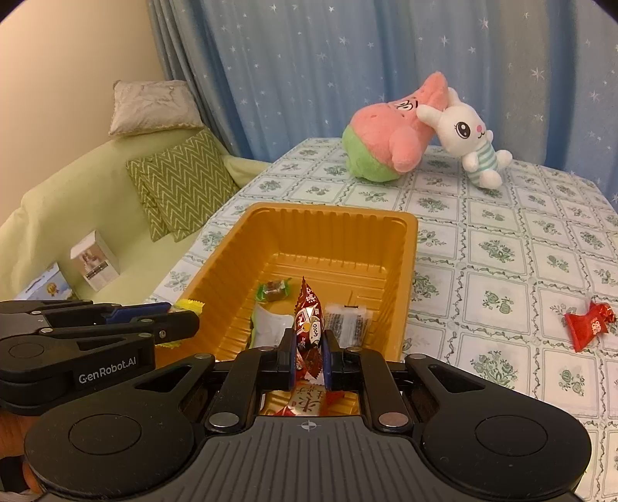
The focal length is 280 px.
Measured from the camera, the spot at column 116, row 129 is 36.0 inches away.
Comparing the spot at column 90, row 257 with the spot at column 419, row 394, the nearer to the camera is the spot at column 419, row 394.
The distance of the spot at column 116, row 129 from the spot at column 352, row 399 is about 51.0 inches.
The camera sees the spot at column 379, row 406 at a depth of 2.4 inches.
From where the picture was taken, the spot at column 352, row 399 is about 9.2 inches away.
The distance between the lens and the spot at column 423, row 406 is 2.7 inches.
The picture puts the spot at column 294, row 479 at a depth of 1.6 inches.
